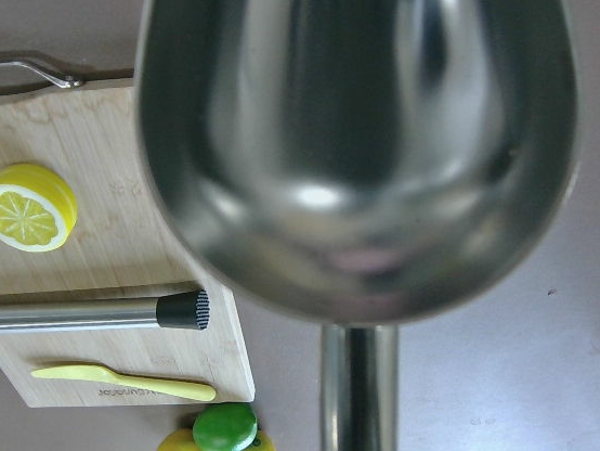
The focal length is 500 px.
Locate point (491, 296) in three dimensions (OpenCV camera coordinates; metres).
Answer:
(0.164, 0.061, 0.426)

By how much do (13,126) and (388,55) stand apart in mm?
299

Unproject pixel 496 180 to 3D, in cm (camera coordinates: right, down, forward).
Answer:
(4.9, -1.1, 12.5)

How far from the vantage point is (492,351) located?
0.466 meters

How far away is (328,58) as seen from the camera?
11.3cm

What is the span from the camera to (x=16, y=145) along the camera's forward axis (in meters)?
0.337

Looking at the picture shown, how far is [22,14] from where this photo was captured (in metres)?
0.304

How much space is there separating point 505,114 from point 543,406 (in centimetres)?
48.7

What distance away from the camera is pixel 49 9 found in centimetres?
30.1

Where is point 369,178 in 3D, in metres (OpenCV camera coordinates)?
(0.015, -0.010, 0.108)

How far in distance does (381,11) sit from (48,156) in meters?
0.295

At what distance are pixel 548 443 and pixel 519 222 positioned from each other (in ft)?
1.677

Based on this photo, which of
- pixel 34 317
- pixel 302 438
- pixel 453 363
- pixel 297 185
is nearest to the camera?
pixel 297 185

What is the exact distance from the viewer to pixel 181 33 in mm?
127

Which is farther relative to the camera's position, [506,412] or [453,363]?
[506,412]

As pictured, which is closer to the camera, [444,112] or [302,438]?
[444,112]

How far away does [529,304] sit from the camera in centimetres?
42.8

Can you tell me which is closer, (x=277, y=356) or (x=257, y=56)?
(x=257, y=56)

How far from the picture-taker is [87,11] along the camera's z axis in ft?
0.988

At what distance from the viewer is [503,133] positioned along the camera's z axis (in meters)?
0.125

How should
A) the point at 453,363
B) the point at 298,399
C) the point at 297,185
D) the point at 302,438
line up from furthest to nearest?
the point at 302,438 > the point at 298,399 > the point at 453,363 > the point at 297,185

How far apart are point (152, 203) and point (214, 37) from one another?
25.7 centimetres
